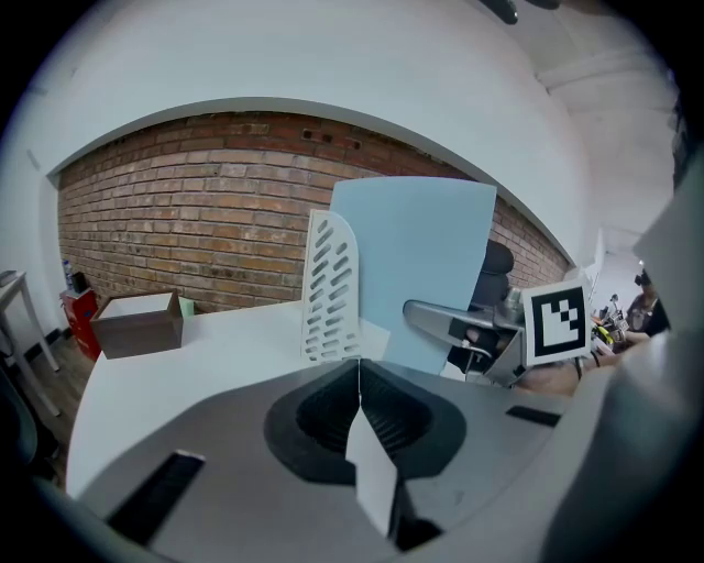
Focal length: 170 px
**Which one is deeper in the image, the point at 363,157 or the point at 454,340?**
The point at 363,157.

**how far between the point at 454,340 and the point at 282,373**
31.0 centimeters.

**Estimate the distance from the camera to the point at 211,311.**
61.9 centimeters.

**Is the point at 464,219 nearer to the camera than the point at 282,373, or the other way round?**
The point at 464,219.

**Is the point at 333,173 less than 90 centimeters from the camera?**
Yes.

